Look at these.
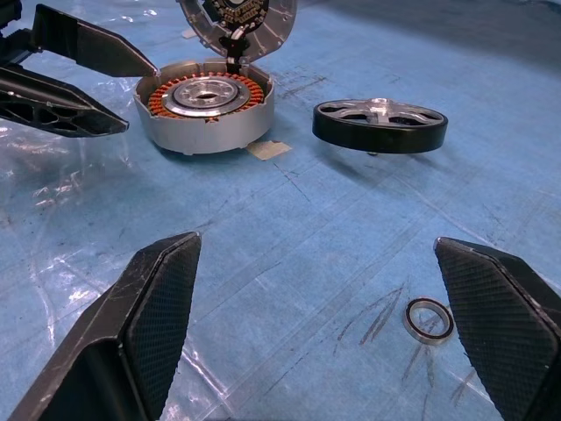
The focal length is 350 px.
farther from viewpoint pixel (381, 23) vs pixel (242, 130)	Pixel (381, 23)
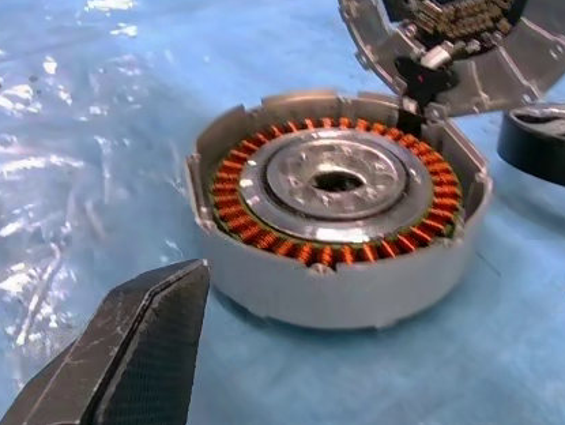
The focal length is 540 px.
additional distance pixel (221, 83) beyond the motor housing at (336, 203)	12.6 centimetres
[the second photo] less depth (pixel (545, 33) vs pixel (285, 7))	Pixel (545, 33)
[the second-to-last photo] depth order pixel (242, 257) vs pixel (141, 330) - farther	Pixel (242, 257)
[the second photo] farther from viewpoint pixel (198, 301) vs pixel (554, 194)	Pixel (554, 194)
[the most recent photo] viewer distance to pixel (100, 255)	18.9 centimetres
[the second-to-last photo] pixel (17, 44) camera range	20.0 centimetres
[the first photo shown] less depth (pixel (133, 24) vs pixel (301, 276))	Pixel (301, 276)
